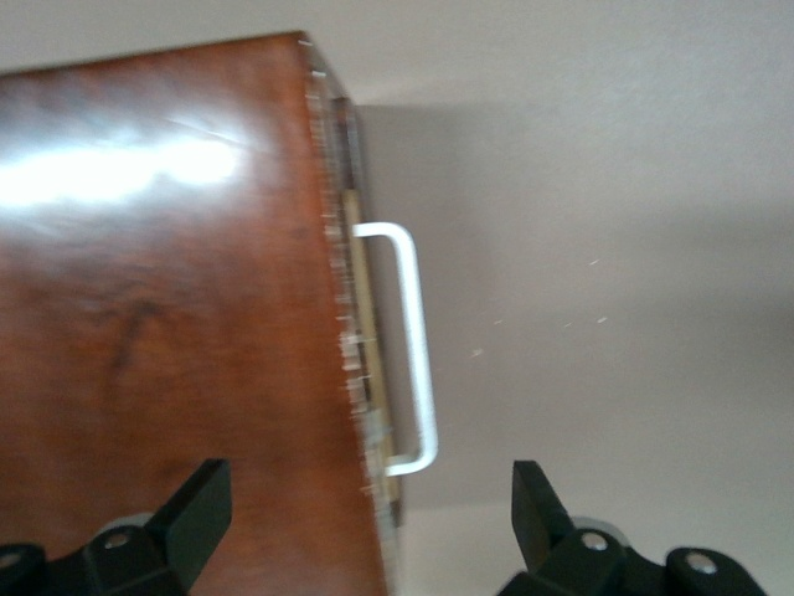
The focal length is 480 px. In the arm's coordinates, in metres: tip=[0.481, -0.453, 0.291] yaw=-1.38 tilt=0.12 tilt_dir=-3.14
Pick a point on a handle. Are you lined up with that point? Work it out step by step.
Handle: at (401, 465)
Going straight down, the gripper lands at: (397, 303)
Error right in the picture: about 0.006 m
Error up in the picture: about -0.074 m
Picture right, in the arm's axes = (cos(yaw), sin(yaw)) = (cos(-1.38), sin(-1.38)) = (0.190, -0.982)
Picture up, in the arm's axes = (-sin(yaw), cos(yaw)) = (0.982, 0.190)
Move = error right * picture right + error up * picture up = 0.006 * (0.190, -0.982) + (-0.074) * (0.982, 0.190) = (-0.072, -0.020) m
Target = tip + move = (0.481, -0.453) + (-0.072, -0.020) = (0.409, -0.473) m
Length of the move = sqrt((-0.072)^2 + (-0.020)^2) = 0.075 m
Lined up (within 0.02 m)? 0.075 >= 0.02, so no
